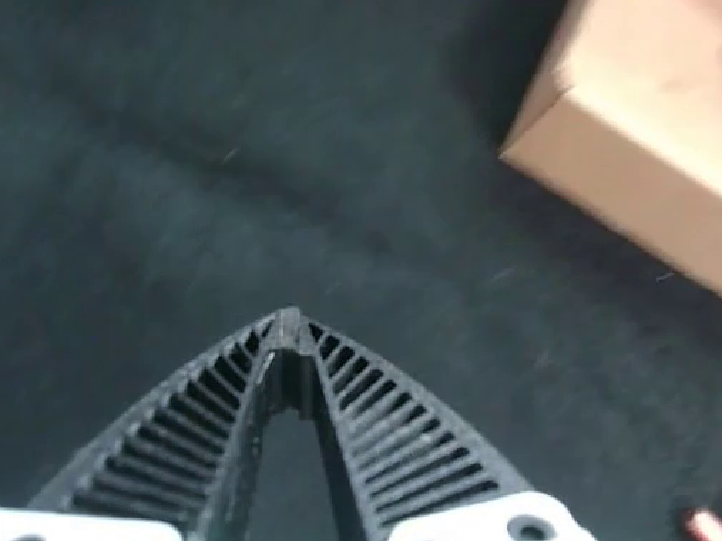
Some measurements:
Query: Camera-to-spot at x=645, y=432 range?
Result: 204 mm.
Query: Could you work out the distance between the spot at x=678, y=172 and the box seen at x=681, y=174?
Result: 1 mm.
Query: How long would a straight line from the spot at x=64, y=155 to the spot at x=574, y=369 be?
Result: 162 mm.
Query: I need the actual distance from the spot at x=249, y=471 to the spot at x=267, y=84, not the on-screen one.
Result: 134 mm.
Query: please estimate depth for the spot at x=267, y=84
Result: 203 mm.
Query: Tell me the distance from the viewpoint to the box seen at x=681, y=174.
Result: 199 mm.
